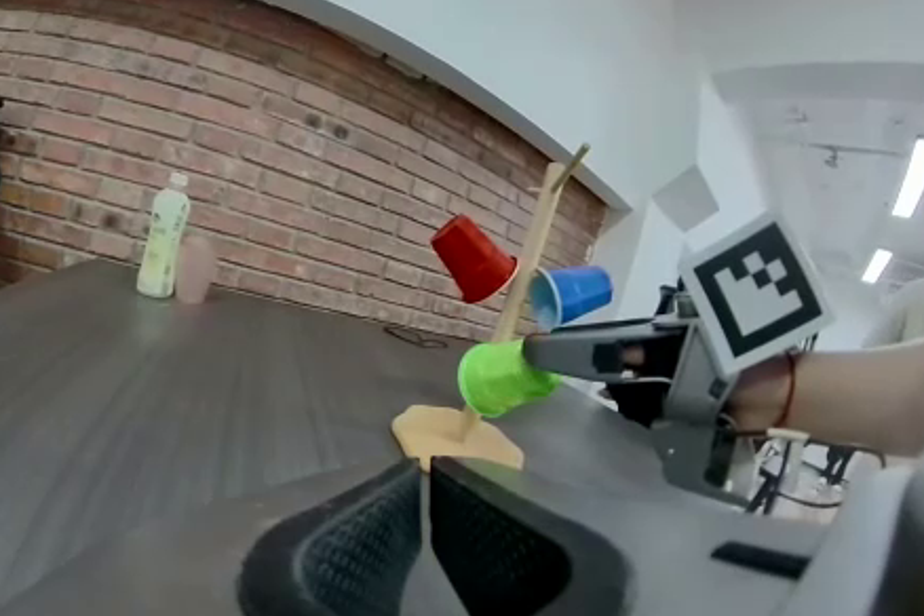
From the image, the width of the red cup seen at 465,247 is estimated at 5.5cm.
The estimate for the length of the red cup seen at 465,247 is 8.2cm.
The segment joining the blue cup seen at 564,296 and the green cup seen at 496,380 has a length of 12.0cm.
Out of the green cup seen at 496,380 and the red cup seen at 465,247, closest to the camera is the green cup.
